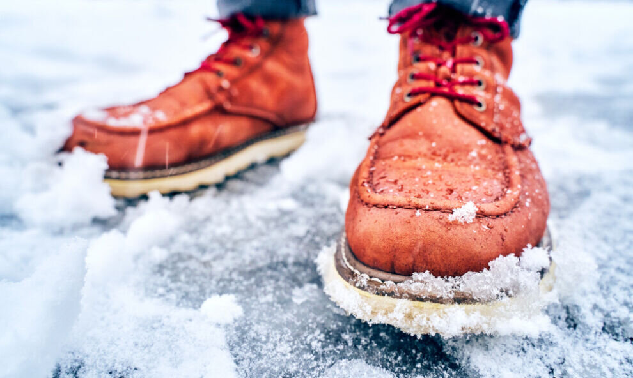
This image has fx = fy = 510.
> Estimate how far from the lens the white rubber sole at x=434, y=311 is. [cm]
Approximately 26.3 centimetres
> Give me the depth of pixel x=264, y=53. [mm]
Approximately 473 millimetres
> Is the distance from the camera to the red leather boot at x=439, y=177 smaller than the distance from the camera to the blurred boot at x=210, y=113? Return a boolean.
True
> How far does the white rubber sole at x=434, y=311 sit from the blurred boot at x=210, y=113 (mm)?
Approximately 268 millimetres
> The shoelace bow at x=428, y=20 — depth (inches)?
Approximately 14.4 inches
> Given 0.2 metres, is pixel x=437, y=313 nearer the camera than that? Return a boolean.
False
